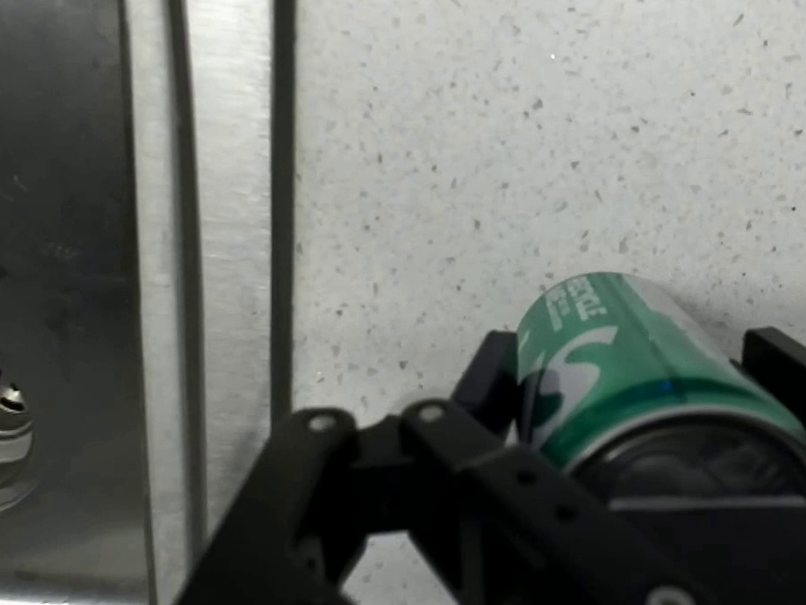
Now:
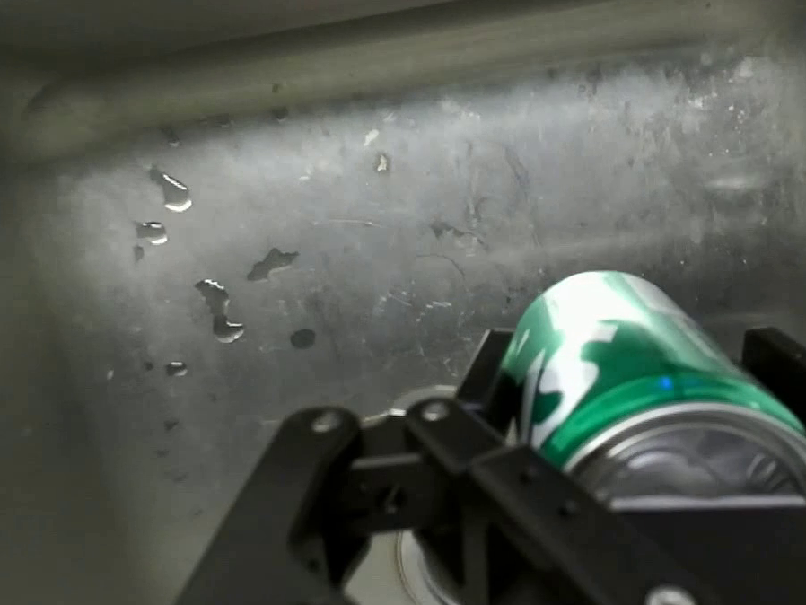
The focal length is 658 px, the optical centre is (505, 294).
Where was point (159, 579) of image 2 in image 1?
out of view
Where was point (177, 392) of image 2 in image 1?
out of view
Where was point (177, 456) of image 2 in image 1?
out of view
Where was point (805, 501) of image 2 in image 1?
on the gripper
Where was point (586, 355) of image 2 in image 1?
moved
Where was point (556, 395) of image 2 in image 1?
moved
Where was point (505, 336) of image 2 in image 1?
on the gripper
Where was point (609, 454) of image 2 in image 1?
moved
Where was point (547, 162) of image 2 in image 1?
[12, 43]
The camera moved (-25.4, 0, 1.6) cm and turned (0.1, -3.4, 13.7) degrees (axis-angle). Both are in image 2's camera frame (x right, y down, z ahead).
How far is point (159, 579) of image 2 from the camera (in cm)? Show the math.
In image 1: out of view, so can't triangulate
Estimated depth ≈ 35.1 cm
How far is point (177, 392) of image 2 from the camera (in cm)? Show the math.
In image 1: out of view, so can't triangulate
Estimated depth ≈ 33.4 cm
